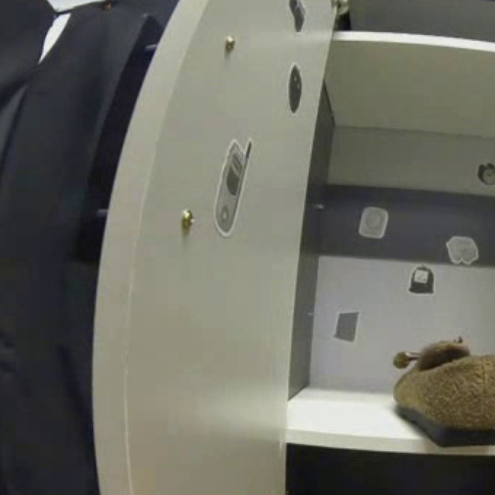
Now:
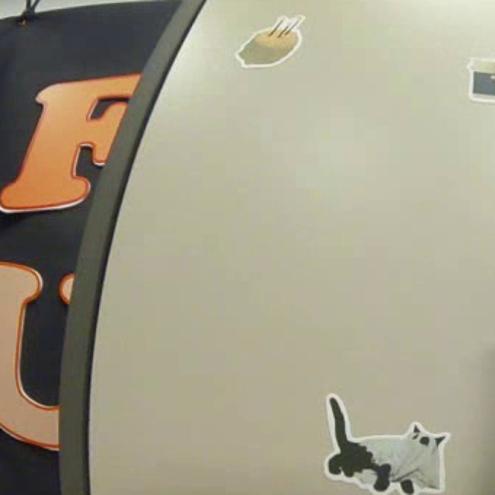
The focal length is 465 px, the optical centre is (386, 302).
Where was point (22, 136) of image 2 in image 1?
[130, 97]
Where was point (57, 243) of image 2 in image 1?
hidden
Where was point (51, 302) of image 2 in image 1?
hidden
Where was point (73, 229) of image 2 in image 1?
hidden
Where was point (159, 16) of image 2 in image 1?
out of view
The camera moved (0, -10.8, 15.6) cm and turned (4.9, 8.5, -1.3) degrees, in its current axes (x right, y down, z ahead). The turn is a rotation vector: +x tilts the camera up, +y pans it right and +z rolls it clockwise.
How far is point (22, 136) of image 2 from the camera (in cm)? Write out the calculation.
Match in image 1: (130, 97)
Lens distortion: too large to triangulate
Depth ≈ 59.5 cm
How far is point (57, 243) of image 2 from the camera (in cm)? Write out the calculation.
Match in image 1: hidden, so can't triangulate
Depth ≈ 60.6 cm
